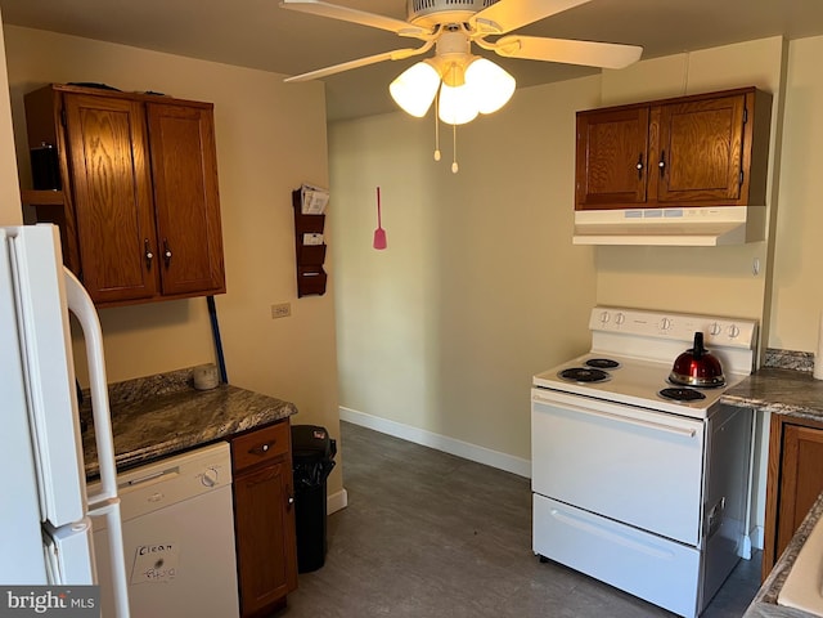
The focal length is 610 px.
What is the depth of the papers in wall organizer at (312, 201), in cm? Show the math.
Opposite edges: (312, 185), (312, 215)
Physical size: about 16.0 cm
Size in pixels = 215 - 185 = 30 px
Distance = focal length * physical size / size in pixels = 610 * 16.0 / 30 = 325.3 cm
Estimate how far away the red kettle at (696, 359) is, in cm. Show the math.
Opposite edges: (668, 378), (725, 378)
Physical size: about 25.3 cm
Size in pixels = 725 - 668 = 57 px
Distance = focal length * physical size / size in pixels = 610 * 25.3 / 57 = 270.8 cm
